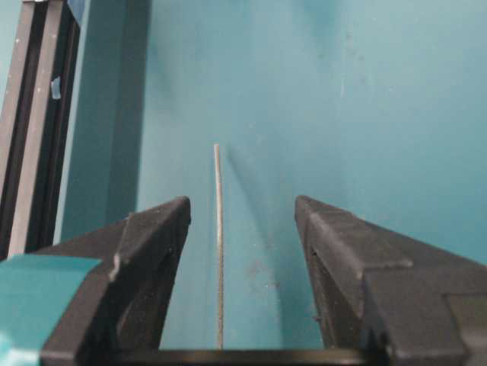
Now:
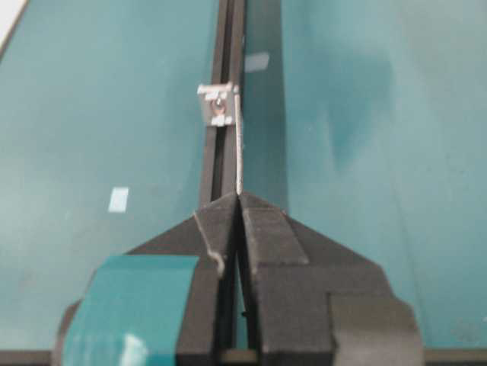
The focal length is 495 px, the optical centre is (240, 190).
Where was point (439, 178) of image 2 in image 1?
[328, 54]
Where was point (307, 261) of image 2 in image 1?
on the gripper
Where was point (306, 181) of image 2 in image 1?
[164, 60]
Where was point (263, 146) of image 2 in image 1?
[117, 12]
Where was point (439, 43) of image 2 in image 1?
out of view
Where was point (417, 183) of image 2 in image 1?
[300, 61]
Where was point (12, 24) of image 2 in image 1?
out of view
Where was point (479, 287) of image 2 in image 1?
[350, 196]
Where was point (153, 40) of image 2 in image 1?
out of view
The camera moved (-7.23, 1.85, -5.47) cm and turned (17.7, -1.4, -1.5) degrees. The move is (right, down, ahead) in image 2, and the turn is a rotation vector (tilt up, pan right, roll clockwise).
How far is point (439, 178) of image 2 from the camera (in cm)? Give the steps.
Same point in image 1: (328, 54)
Lens distortion: small
With the camera's turn undone = (328, 54) rotated by (-17.7, 1.4, 1.5) degrees = (339, 212)
Parallax in x = 339 - 439 = -100 px
Pixels from centre = 339 - 240 = 99 px
Depth = (focal length * move right - pixels from centre * move ahead) / parallax = (495 * (-7.23) - 99 * (-5.47)) / (-100) = (-3578.85 - (-541.53)) / (-100) = -3037.32 / (-100) = 30.4 cm
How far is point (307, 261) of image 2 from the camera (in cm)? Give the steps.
Same point in image 1: it moves with the camera, so can't triangulate
Depth ~ 8.6 cm
